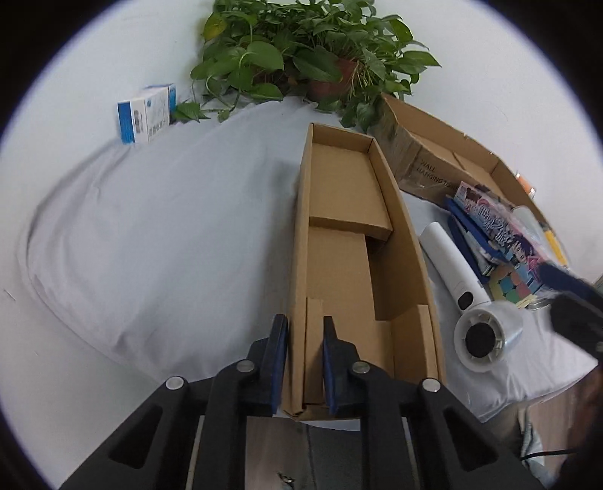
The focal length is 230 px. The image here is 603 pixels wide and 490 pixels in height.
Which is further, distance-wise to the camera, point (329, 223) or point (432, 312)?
point (329, 223)

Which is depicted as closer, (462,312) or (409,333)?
(409,333)

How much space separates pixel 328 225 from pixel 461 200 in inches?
8.65

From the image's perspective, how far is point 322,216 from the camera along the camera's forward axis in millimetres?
183

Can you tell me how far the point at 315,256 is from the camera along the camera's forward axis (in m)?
0.169

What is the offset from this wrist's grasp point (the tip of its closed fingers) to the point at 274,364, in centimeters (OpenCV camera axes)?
(-1.0, 0.7, -5.0)

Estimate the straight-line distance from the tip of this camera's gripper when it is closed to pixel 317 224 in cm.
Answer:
8.2

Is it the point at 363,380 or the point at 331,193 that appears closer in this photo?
the point at 363,380

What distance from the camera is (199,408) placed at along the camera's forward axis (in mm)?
60

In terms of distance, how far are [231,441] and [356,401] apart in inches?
1.61

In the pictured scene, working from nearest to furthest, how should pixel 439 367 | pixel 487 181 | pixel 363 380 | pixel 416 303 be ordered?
pixel 363 380, pixel 439 367, pixel 416 303, pixel 487 181

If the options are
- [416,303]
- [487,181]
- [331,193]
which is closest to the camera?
[416,303]

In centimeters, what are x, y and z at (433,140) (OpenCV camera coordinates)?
(34.2, -29.9, 47.9)

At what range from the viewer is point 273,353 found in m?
0.086

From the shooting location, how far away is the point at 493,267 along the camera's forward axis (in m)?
0.210

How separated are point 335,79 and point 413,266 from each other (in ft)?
1.359

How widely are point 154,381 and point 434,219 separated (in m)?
0.372

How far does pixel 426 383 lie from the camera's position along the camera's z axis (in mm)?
63

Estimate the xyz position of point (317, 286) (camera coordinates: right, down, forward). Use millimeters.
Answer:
(10, 21, 155)

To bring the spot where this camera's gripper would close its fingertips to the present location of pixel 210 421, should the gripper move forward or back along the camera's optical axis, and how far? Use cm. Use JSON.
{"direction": "back", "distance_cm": 8.3}

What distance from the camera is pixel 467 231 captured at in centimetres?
24.4

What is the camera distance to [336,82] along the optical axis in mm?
369

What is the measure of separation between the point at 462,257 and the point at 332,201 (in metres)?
0.154

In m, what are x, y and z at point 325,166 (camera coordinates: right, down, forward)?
(0.024, -0.093, 0.231)

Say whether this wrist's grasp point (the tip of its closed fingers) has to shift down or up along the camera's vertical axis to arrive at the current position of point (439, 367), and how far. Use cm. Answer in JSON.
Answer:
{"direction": "down", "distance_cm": 2.7}

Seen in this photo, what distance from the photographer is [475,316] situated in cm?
15.7
